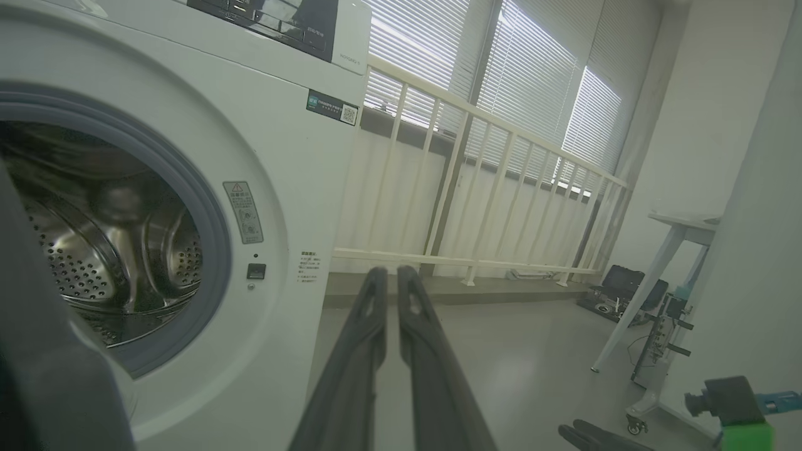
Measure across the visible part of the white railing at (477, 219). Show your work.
Real span ≈ 97.0 cm
Opposite edges: (465, 282), (499, 117)
Span in the image = √((499 - 465)² + (282 - 117)²) = 168 px
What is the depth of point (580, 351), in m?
1.51
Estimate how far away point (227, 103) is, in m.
0.33
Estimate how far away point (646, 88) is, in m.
2.38
